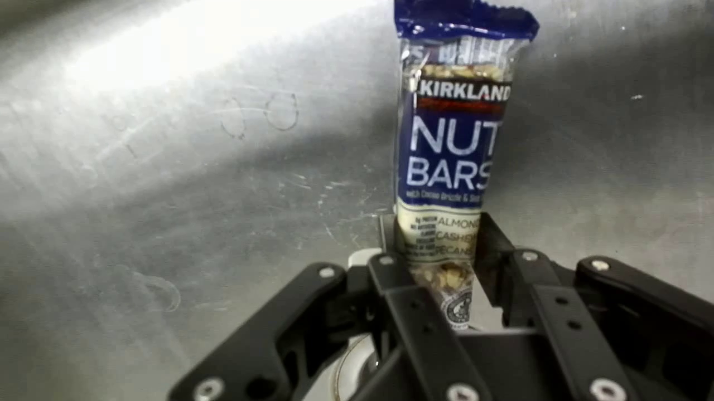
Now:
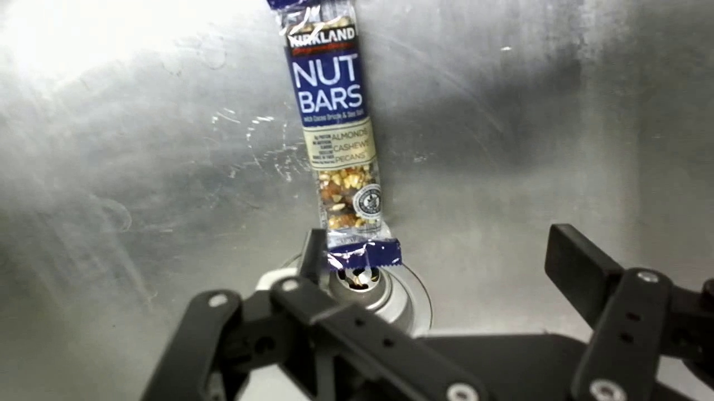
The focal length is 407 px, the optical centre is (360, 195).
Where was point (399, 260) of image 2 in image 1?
hidden
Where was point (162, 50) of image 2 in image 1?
[223, 110]
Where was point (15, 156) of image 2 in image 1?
[50, 232]
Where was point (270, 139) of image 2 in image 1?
[345, 206]
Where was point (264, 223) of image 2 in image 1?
hidden
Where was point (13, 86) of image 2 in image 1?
[50, 155]
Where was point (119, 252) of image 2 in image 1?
[165, 333]
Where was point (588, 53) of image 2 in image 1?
out of view
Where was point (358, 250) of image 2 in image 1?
hidden
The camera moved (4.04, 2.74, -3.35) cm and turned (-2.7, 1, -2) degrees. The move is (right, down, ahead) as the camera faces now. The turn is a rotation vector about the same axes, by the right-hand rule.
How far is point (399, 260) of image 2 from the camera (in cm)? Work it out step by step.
Same point in image 1: hidden, so can't triangulate
Depth by eye ~ 23.3 cm
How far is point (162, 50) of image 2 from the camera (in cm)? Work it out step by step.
Same point in image 1: (223, 110)
Lens distortion: small
Without the rotation = (223, 110) rotated by (2.7, -1, 2) degrees = (217, 84)
Disparity in x = 217 - 162 = 55 px
Pixels from centre = 217 - 360 = -143 px
Depth = (focal length * move right - pixels from centre * move ahead) / disparity = (407 * 4.04 - (-143) * (-3.35)) / 55 = (1644.28 - 479.05) / 55 = 1165.23 / 55 = 21.2 cm
